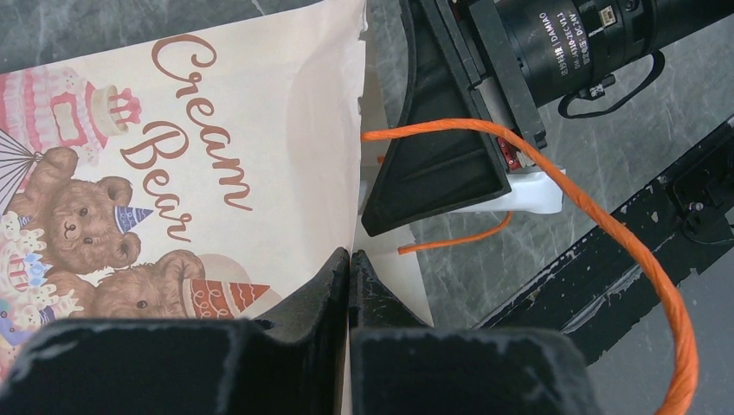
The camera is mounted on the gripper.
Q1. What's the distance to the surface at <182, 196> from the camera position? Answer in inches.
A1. roughly 12.4 inches

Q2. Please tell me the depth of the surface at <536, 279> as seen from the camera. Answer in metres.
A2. roughly 0.379 metres

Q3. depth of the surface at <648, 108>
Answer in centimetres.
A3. roughly 40.6 centimetres

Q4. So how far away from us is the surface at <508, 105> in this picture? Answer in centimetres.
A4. roughly 16.6 centimetres

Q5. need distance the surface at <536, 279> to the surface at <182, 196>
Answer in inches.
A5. roughly 13.6 inches

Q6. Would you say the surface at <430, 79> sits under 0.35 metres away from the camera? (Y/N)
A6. Y

